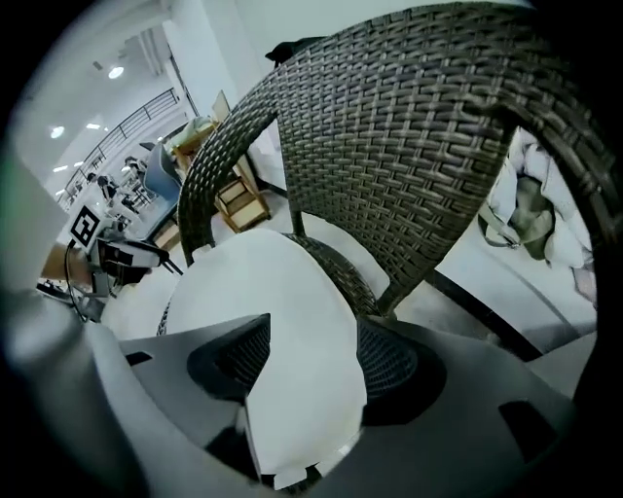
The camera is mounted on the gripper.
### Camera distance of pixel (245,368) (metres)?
0.06 m

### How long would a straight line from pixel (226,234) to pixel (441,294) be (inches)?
55 in

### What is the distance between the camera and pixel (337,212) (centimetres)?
19 cm

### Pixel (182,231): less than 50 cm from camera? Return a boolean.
true

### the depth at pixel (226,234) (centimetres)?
107 cm

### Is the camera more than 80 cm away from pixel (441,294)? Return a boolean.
false

